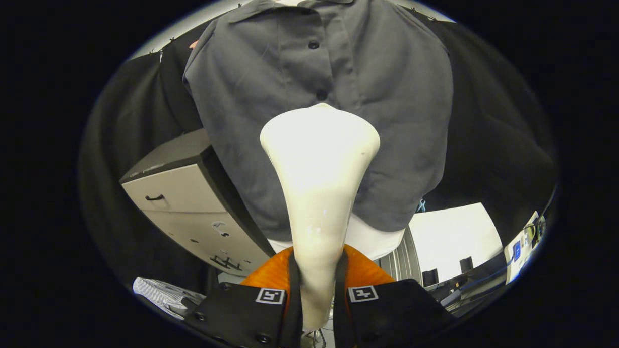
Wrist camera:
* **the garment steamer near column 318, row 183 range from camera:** 0.112 meters
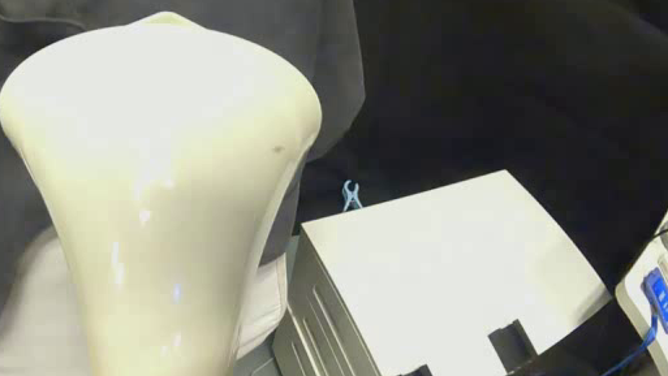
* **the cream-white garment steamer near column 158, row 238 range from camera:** 0.102 meters
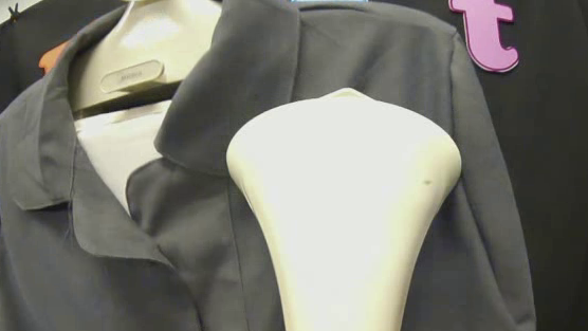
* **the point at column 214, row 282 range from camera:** 0.185 meters
